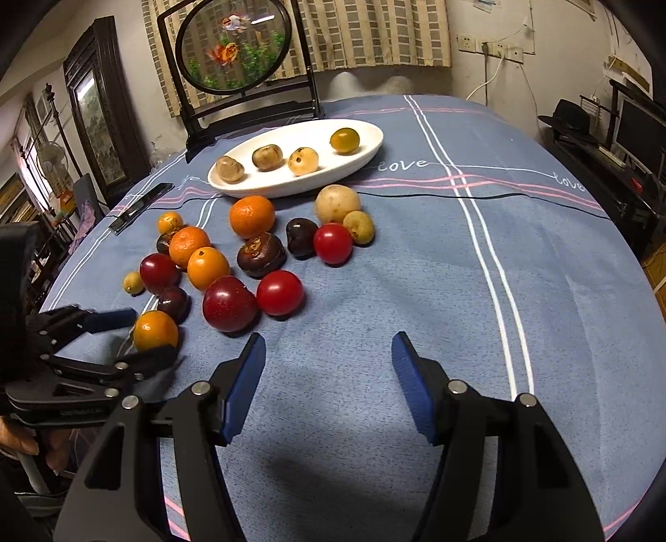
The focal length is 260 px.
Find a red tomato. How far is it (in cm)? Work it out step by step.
Position in the image: (281, 294)
Edge pixels: (258, 303), (301, 282)
Size in pixels = √((301 − 258)² + (303 − 282)²) = 48 px
Actual size ≈ 3.2 cm
Depth = focal length × actual size ÷ size in pixels = 260 × 3.2 ÷ 48 = 17.3 cm
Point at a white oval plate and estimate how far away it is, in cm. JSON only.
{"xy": [276, 183], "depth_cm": 24.3}
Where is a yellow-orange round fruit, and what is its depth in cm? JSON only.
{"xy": [207, 264], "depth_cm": 18.5}
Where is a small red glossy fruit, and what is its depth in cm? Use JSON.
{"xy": [229, 305], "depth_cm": 15.6}
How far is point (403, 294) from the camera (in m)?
0.169
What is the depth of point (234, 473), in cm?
10.1
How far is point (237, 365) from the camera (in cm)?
8.8
